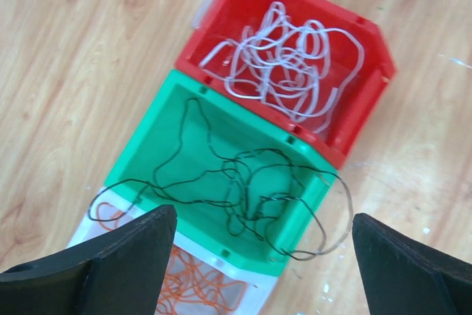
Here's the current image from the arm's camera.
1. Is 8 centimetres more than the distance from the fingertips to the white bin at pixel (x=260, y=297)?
No.
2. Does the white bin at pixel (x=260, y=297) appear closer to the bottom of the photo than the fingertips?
Yes.
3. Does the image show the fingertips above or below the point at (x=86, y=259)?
Above.
